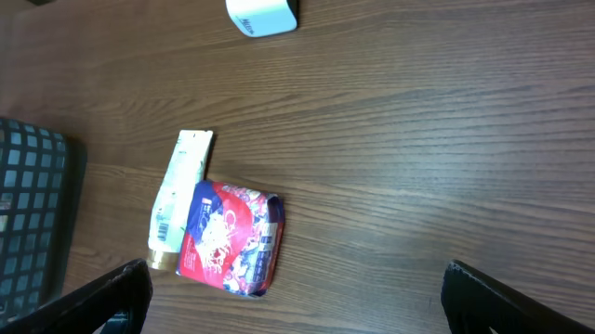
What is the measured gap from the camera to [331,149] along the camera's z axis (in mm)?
390

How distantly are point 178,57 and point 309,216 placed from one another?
1.186 ft

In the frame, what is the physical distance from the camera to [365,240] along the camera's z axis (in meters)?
0.36

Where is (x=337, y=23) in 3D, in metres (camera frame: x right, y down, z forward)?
(0.058, -0.192, 0.405)

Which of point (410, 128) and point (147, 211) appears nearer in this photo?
point (410, 128)

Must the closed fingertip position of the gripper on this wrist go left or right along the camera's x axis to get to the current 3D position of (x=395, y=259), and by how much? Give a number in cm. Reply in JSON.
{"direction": "right", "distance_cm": 11.6}

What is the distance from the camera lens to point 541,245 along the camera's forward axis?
29.1 cm

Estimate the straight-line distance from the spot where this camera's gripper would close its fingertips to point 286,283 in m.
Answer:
0.33

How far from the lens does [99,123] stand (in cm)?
59.5

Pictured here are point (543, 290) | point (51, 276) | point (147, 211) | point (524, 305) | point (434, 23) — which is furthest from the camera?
point (51, 276)

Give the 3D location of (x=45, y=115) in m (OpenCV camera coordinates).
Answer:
(-0.568, -0.114, 0.679)

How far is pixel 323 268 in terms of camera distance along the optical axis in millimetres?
378

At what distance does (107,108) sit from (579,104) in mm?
715

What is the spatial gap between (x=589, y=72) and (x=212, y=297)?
520 mm

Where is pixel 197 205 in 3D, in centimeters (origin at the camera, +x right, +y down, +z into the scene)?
(-12.6, 5.2, 39.1)

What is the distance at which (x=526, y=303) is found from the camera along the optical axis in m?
0.07

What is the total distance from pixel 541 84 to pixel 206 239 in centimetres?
41.1

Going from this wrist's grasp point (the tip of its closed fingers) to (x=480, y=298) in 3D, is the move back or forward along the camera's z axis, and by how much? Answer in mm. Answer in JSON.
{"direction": "back", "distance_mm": 19}

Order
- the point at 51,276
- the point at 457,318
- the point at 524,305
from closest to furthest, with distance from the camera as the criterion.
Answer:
the point at 524,305
the point at 457,318
the point at 51,276

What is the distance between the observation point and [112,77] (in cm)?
59.2

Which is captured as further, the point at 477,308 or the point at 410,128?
the point at 410,128

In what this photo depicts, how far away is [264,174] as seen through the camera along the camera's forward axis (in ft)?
1.40

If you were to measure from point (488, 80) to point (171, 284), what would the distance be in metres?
0.52

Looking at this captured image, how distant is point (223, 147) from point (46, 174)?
338 millimetres

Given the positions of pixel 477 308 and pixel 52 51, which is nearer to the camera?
pixel 477 308

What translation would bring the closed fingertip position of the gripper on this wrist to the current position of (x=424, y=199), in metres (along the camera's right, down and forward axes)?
(0.146, 0.004, 0.244)

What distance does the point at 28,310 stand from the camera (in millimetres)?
538
